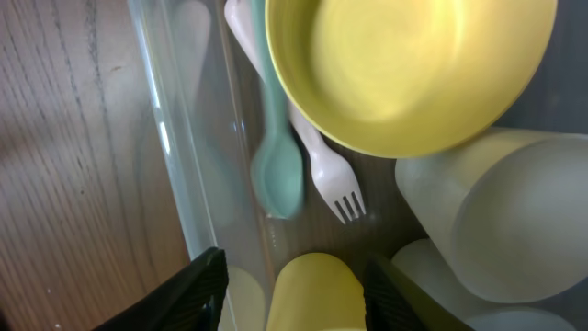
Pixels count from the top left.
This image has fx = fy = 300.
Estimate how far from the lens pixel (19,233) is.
8.2 inches

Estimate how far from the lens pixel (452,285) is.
6.3 inches

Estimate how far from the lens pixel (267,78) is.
7.3 inches

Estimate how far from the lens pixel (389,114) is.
7.2 inches

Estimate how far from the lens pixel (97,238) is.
8.3 inches

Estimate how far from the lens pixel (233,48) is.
7.3 inches

